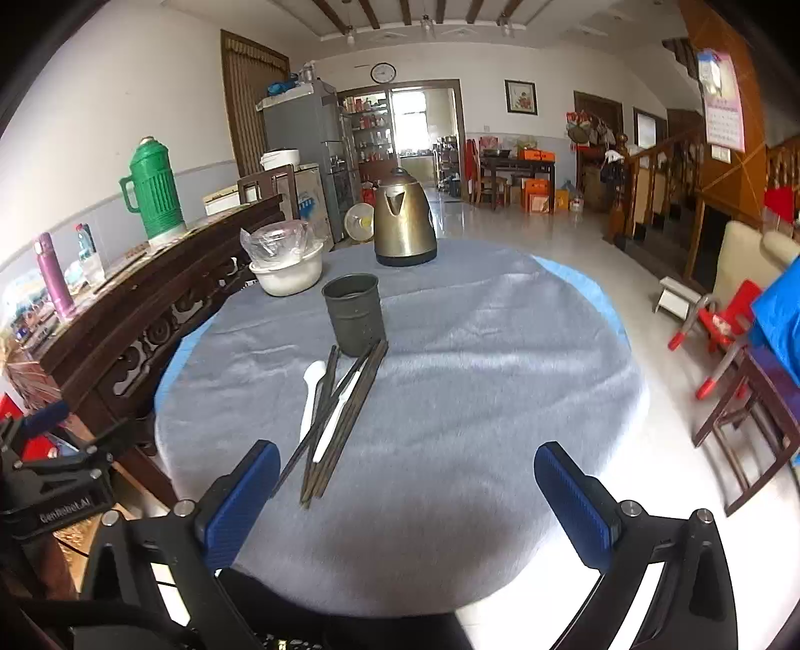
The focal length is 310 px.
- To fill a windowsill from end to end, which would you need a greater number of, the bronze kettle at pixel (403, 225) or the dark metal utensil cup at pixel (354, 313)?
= the dark metal utensil cup
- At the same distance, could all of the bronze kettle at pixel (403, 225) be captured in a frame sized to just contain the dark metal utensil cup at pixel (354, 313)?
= no
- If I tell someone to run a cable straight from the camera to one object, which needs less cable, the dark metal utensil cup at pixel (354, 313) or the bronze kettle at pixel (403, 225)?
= the dark metal utensil cup
